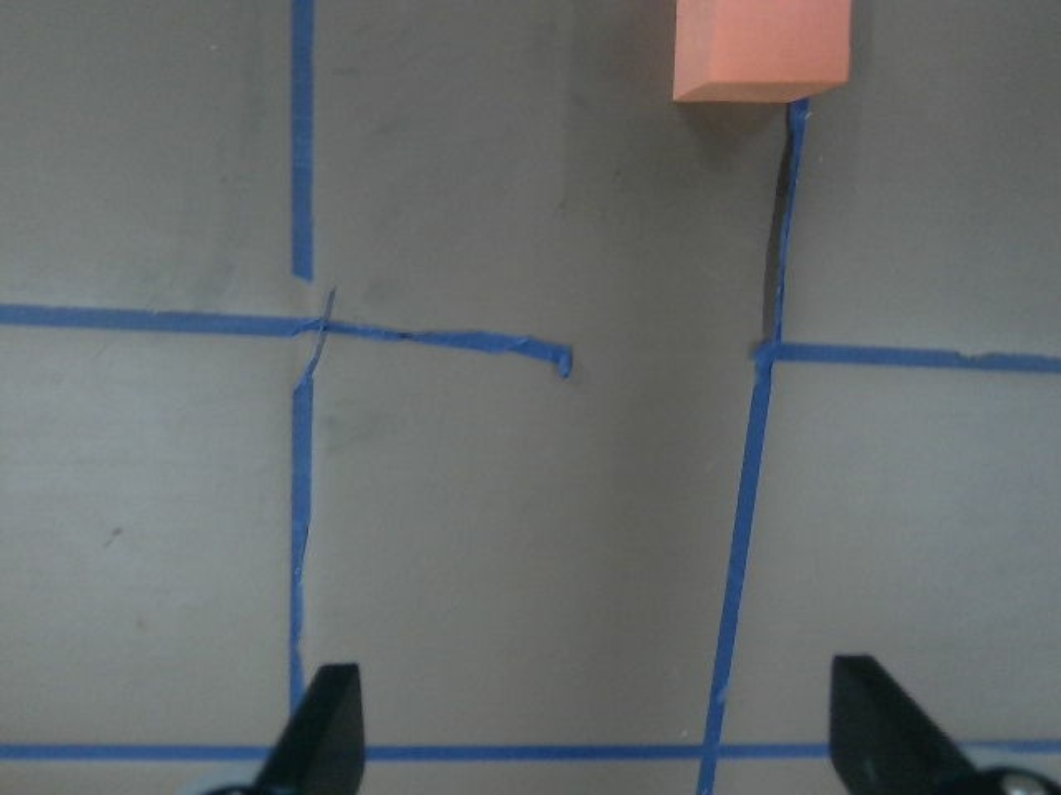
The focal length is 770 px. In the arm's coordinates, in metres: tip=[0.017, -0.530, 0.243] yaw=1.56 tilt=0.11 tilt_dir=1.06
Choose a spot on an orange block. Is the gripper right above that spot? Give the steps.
Orange block: at (741, 50)
Going straight down, the gripper lands at: (514, 438)
Offset right in the picture ≈ 0.092 m
Offset up in the picture ≈ 0.172 m
Picture right, in the arm's axes = (cos(yaw), sin(yaw)) = (cos(1.56), sin(1.56)) = (0.011, 1.000)
Picture up, in the arm's axes = (-sin(yaw), cos(yaw)) = (-1.000, 0.011)
Move = offset right * picture right + offset up * picture up = 0.092 * (0.011, 1.000) + 0.172 * (-1.000, 0.011) = (-0.171, 0.094) m
Target = tip + move = (0.017, -0.530) + (-0.171, 0.094) = (-0.154, -0.436) m
Distance to move = sqrt((-0.171)^2 + 0.094^2) = 0.195 m
Lined up (within 0.02 m)? 0.195 >= 0.02, so no
